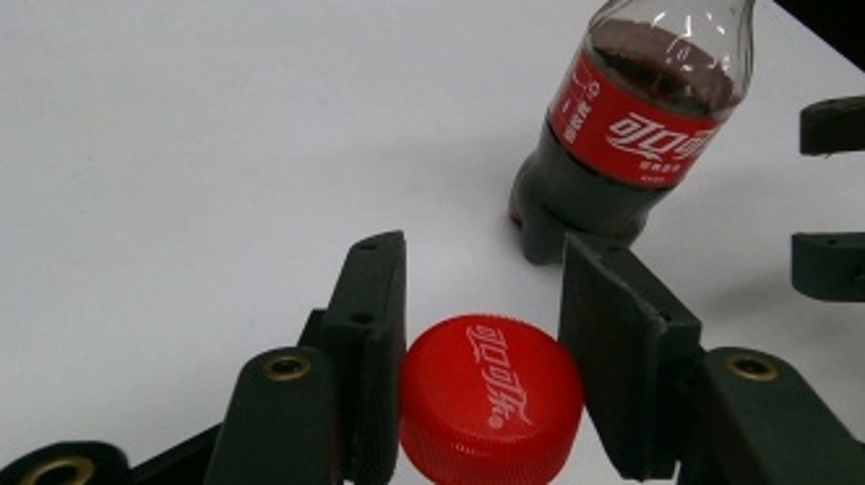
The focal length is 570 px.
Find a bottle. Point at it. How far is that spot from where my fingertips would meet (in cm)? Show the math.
Where the fingertips would meet: pixel (493, 314), depth ≈ 11.4 cm
Bottle: pixel (655, 87), depth ≈ 19.3 cm
Ahead = object depth - fingertip depth = 19.3 - 11.4 = 7.9 cm
Right of the fingertips ≈ 6.2 cm
Down from the fingertips ≈ -7.2 cm
Distance = √(ahead² + right² + down²) = √(7.9² + 6.2² + (-7.2)²) = 12.4 cm
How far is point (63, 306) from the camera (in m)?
0.204
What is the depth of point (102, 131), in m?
0.255
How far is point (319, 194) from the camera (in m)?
0.264
